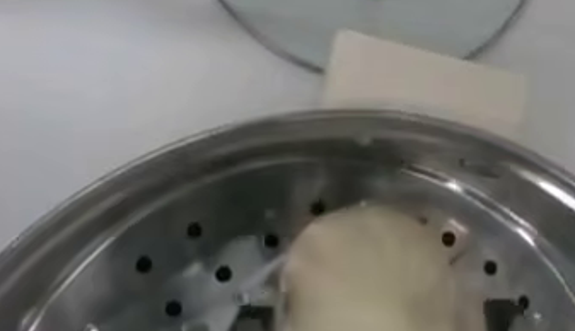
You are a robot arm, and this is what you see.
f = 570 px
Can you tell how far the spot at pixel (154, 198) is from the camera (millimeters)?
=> 233 mm.
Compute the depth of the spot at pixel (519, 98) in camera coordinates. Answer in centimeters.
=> 26.0 cm.
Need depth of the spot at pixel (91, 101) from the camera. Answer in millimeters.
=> 394 mm.
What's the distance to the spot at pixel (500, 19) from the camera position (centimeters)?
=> 40.5 cm.
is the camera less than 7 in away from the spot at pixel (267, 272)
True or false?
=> False.
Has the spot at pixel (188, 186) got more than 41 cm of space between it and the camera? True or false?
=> False.
